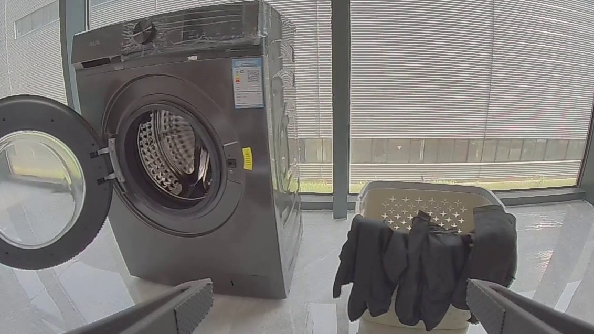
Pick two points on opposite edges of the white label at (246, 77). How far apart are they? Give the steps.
Physical size ≈ 11.0 cm
Endpoints: (246, 58), (248, 108)
Apparent size = sqrt((248 - 246)^2 + (108 - 58)^2) = 50 px
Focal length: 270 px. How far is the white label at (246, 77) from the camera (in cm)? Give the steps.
Distance = focal length * physical size / apparent size = 270 * 11.0 / 50 = 59.4 cm
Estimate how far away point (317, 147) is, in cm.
128.9
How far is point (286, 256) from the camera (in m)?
0.777
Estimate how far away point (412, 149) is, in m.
1.306
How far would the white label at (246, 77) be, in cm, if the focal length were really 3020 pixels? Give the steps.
Distance = focal length * physical size / apparent size = 3020 * 11.0 / 50 = 664.4 cm
